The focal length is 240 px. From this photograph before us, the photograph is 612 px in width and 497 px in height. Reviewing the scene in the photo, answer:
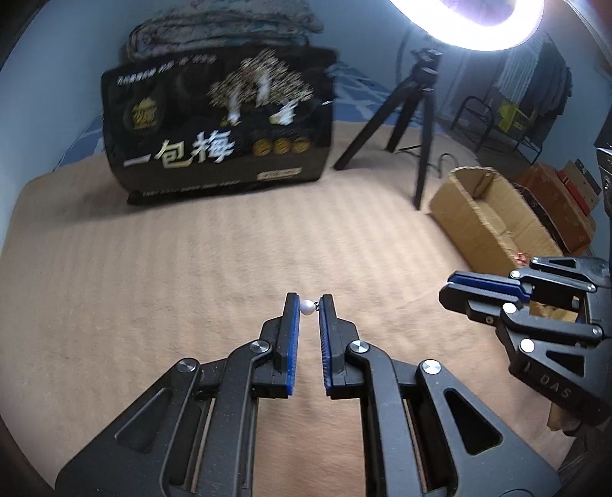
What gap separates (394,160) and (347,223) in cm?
17.9

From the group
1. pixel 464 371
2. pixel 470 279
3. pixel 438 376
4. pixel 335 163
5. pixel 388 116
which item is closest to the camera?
pixel 438 376

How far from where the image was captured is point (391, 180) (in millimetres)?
306

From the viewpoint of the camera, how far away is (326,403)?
5.41 inches

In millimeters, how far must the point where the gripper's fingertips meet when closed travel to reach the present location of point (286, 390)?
67

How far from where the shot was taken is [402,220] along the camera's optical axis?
0.854 feet

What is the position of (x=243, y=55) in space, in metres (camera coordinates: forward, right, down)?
(0.153, -0.056, -0.162)

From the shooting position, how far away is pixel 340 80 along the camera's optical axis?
0.68 m

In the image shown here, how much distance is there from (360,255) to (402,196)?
0.12 meters

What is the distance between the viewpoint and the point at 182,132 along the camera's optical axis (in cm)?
17.8

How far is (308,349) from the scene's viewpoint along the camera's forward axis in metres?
0.16

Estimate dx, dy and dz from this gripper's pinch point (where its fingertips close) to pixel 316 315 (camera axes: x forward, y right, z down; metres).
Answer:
(0.048, 0.008, 0.023)

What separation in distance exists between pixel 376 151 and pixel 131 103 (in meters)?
0.34

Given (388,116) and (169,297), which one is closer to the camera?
(169,297)

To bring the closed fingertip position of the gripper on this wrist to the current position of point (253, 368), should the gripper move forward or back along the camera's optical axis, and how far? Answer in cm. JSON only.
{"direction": "back", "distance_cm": 6.1}

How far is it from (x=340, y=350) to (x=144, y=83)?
0.802ft

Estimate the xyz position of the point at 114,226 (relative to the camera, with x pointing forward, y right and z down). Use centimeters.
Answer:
(19.1, -20.8, -1.6)

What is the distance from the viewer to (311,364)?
0.507 ft

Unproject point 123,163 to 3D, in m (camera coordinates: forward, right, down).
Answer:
(0.165, -0.176, -0.074)

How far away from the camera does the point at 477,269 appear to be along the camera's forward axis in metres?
0.21

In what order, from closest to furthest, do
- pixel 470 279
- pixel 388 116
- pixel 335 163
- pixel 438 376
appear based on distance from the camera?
pixel 438 376
pixel 470 279
pixel 388 116
pixel 335 163

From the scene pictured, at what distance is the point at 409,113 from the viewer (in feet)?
0.90

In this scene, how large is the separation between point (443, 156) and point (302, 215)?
0.35m

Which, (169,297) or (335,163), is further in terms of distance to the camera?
(335,163)

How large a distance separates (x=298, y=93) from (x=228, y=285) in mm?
189

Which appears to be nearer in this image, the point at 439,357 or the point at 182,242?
the point at 439,357

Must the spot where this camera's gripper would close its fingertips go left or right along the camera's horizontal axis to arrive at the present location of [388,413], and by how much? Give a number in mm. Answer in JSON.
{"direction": "right", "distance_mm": 22}
